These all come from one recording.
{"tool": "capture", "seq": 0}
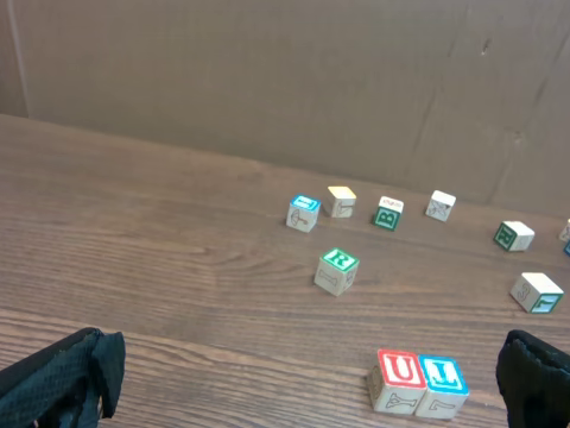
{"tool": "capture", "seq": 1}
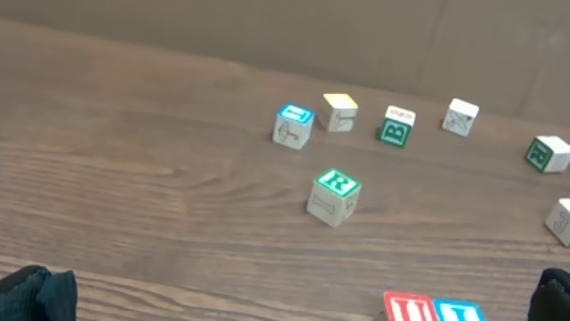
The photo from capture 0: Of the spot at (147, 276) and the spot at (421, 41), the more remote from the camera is the spot at (421, 41).
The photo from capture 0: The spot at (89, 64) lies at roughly 59.7 centimeters from the camera.
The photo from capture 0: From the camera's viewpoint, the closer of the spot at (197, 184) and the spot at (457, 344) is the spot at (457, 344).
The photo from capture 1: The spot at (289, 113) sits 44.6 centimeters from the camera.
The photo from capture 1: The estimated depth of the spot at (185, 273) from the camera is 31.1 centimeters.
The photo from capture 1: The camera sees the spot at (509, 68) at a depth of 59.3 centimeters.
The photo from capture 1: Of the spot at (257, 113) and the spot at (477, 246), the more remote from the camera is the spot at (257, 113).
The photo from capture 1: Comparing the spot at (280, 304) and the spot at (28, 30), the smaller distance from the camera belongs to the spot at (280, 304).
